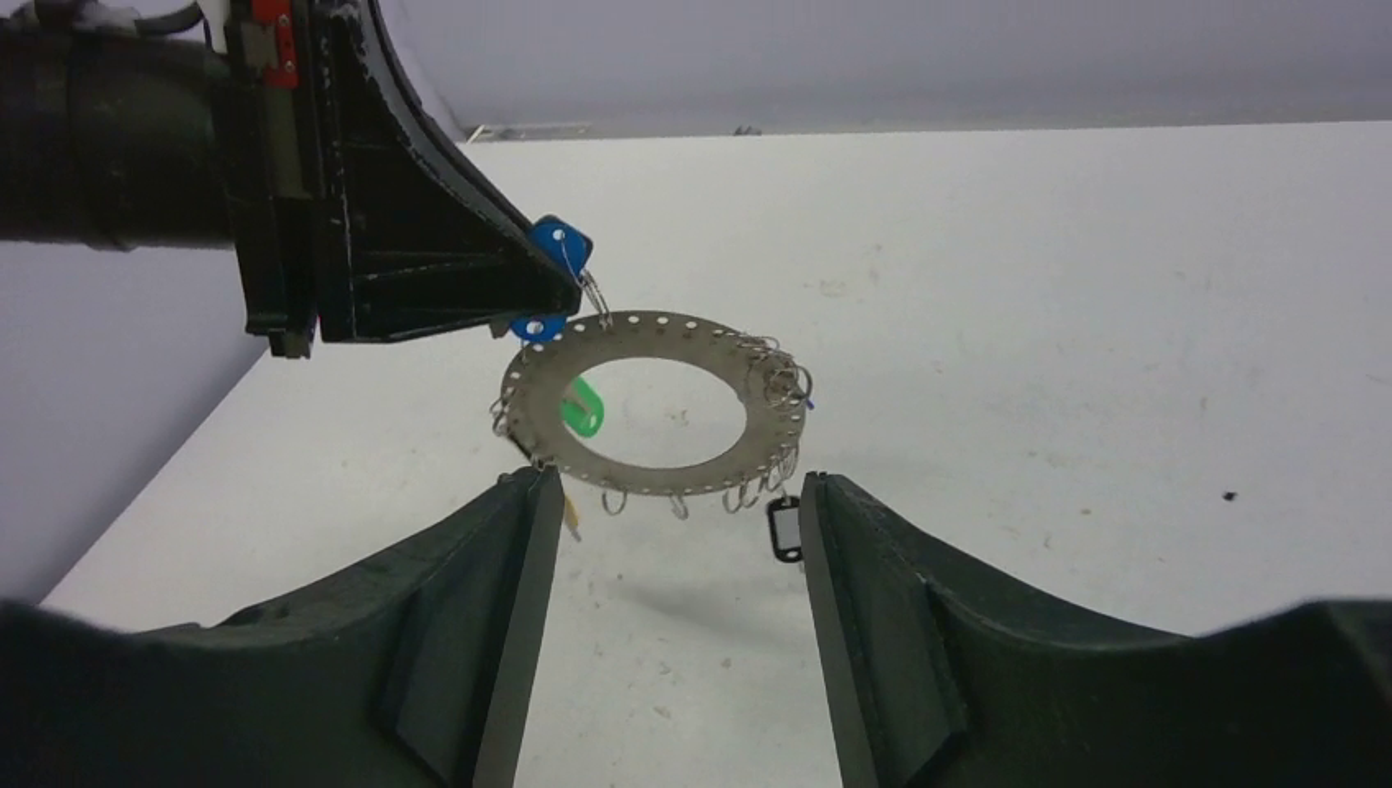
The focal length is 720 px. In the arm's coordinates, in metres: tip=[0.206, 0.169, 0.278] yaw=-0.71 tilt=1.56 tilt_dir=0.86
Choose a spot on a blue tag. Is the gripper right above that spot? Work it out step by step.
Blue tag: pixel (555, 242)
Where the gripper would land: (866, 767)
Gap right in the image: about -0.050 m
Gap up in the image: about 0.117 m
Image right, in the arm's axes = (cos(yaw), sin(yaw)) = (cos(-0.71), sin(-0.71)) = (0.758, -0.652)
Image up, in the arm's axes = (-sin(yaw), cos(yaw)) = (0.652, 0.758)
Move = gap right * image right + gap up * image up = -0.050 * (0.758, -0.652) + 0.117 * (0.652, 0.758) = (0.038, 0.121) m
Target = tip + move = (0.206, 0.169) + (0.038, 0.121) = (0.244, 0.290) m
Distance to move = sqrt(0.038^2 + 0.121^2) = 0.127 m
Lined up (within 0.02 m)? 0.127 >= 0.02, so no
